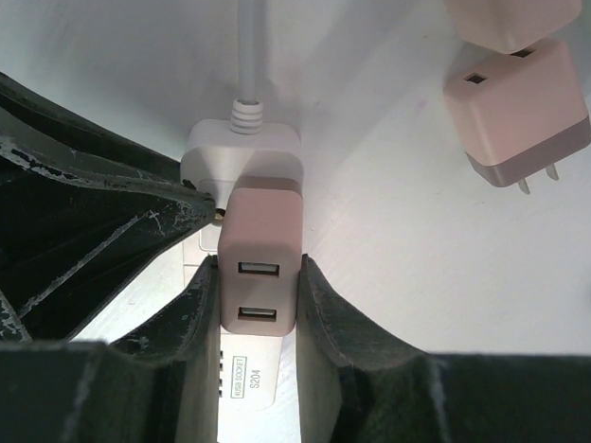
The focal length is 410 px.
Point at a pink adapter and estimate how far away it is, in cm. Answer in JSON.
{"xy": [503, 17], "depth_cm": 12.2}
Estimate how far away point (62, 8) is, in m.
0.150
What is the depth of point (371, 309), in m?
0.234
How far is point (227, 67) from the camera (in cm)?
16.3
